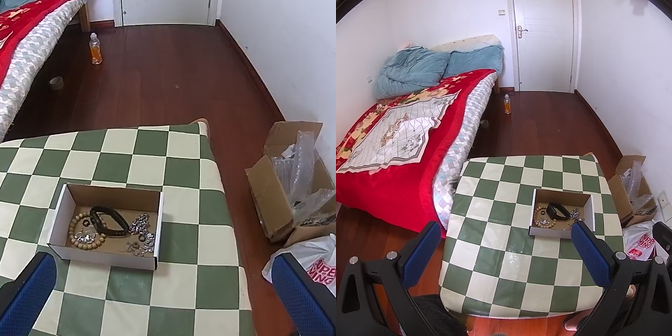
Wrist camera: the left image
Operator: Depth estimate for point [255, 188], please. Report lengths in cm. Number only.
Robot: 96.8
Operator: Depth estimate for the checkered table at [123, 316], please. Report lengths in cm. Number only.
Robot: 37.9
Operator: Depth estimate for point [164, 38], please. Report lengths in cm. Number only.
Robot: 200.4
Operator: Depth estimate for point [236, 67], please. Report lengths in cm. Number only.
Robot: 174.0
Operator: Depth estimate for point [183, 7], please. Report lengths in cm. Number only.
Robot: 208.9
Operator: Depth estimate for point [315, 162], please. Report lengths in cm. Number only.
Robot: 94.2
